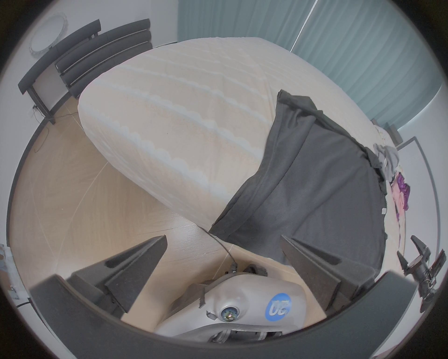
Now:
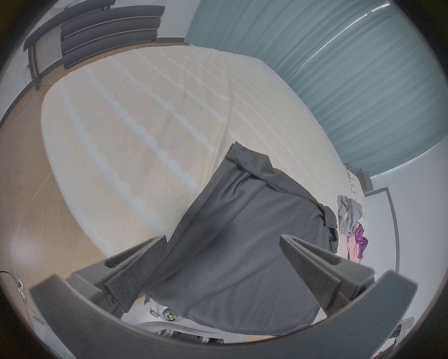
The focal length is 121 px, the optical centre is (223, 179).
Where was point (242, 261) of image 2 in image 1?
[322, 179]
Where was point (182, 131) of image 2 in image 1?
[237, 87]
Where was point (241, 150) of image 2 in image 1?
[288, 93]
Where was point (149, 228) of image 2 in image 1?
[241, 152]
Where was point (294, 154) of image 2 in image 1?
[325, 103]
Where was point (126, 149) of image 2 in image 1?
[199, 100]
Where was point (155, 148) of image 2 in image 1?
[223, 98]
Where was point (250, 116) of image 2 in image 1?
[279, 76]
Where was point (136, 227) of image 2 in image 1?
[229, 152]
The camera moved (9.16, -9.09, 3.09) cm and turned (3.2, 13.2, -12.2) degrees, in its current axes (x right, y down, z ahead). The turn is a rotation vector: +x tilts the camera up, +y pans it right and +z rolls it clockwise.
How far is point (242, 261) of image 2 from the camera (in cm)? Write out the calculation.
In image 1: (322, 179)
Lens distortion: too large to triangulate
Estimated depth ≈ 17.4 cm
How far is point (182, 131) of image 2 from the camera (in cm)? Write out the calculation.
In image 1: (237, 87)
Lens distortion: too large to triangulate
Estimated depth ≈ 20.2 cm
